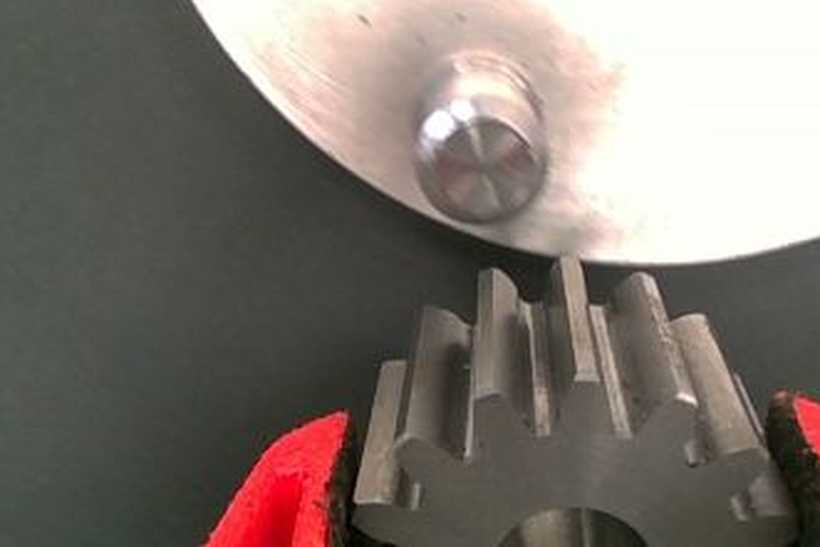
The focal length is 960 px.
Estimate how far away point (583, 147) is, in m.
0.129
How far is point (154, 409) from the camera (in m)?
0.146
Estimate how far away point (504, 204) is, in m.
0.110
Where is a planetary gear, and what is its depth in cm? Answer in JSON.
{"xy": [573, 488], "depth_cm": 8.3}
